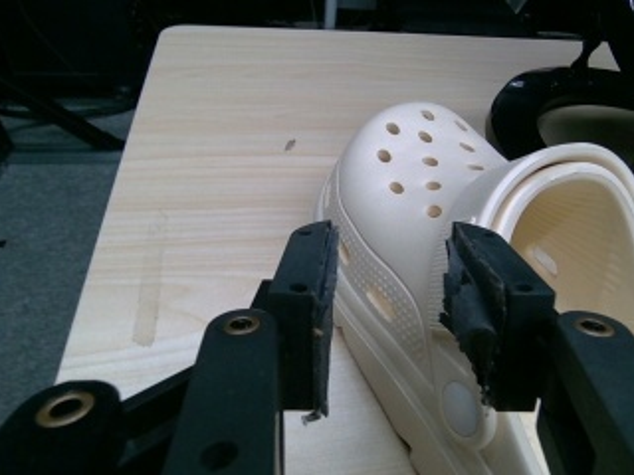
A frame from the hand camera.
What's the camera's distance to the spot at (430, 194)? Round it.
18 cm.

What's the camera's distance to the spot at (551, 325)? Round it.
7 cm.

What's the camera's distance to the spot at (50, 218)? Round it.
111 cm.

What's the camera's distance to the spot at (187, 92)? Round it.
36 cm.

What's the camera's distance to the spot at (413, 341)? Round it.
15 cm.

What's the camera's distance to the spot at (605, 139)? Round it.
35 cm.

